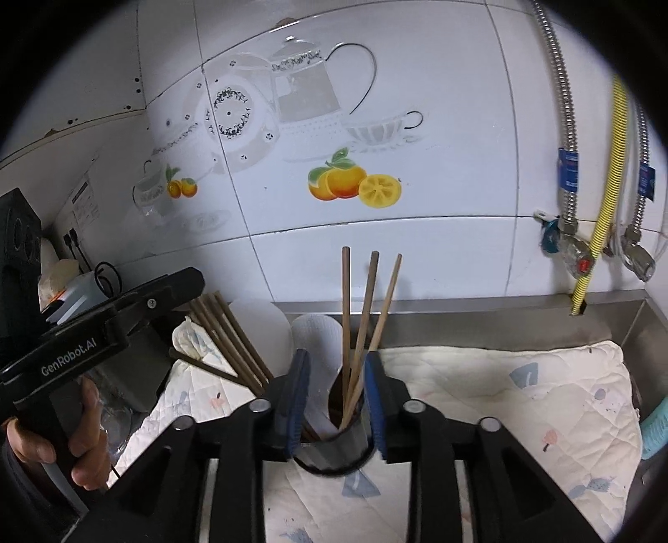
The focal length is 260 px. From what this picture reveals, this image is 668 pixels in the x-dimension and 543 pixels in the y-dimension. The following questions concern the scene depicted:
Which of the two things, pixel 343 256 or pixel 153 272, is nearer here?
pixel 343 256

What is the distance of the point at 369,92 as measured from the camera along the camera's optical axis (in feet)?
0.640

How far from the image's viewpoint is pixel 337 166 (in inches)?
9.83

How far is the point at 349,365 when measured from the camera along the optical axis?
0.254 meters

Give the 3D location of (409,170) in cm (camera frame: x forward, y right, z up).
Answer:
(23.4, 7.6, 12.1)

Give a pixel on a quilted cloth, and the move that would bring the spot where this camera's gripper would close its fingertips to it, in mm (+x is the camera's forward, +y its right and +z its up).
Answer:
(522, 401), offset (123, 251, -116)

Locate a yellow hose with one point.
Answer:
(614, 167)

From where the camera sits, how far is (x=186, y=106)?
22.7cm

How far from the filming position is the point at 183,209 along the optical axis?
1.060 ft

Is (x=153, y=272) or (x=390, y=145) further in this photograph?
(x=153, y=272)

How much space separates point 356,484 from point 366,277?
259 mm

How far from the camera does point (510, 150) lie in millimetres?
188

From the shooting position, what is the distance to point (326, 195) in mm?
272

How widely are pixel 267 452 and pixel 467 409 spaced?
31.1 centimetres

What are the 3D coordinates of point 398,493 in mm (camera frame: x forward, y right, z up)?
(213, 71, -231)

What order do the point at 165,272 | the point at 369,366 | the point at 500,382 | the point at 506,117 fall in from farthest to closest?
the point at 165,272 > the point at 500,382 > the point at 506,117 > the point at 369,366

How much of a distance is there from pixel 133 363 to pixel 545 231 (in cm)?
65.5

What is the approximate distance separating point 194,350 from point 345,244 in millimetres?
365

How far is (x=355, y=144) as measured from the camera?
0.758ft
